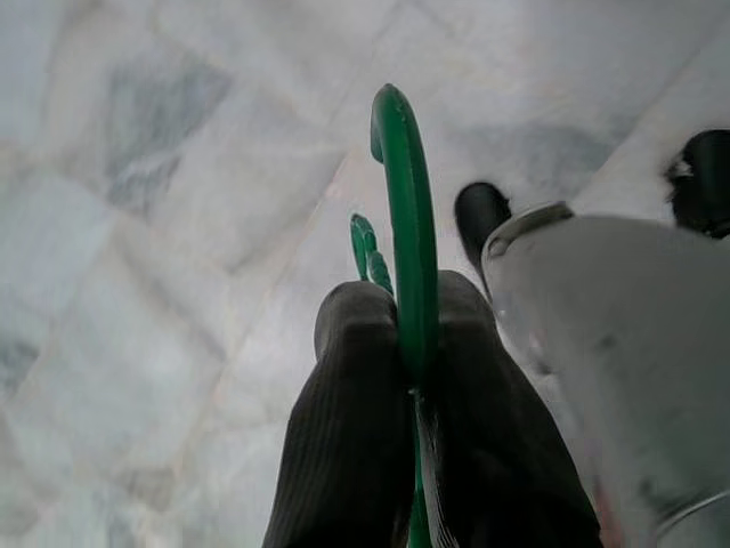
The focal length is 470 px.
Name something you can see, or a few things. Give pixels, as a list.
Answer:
- green hanger (405,216)

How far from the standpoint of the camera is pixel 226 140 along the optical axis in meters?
0.64

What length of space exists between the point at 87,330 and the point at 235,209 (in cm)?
33.3

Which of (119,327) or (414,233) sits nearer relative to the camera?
(414,233)

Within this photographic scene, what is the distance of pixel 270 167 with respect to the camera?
2.082 ft

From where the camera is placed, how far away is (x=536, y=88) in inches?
22.27

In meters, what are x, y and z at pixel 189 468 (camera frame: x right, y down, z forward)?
(-0.294, 0.323, 0.766)

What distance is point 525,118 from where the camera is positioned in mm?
575

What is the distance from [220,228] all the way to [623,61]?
56.3cm

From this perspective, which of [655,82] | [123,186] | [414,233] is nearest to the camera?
[414,233]

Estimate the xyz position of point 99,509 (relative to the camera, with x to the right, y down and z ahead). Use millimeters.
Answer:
(-482, 425, 832)

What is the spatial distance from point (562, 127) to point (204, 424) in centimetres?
67.8

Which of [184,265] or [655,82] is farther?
[184,265]

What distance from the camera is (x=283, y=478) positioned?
6.0 centimetres

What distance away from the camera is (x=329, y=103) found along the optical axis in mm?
605

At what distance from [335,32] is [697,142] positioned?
1.520 feet

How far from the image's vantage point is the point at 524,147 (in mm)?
583

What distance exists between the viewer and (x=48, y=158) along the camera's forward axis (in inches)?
26.99
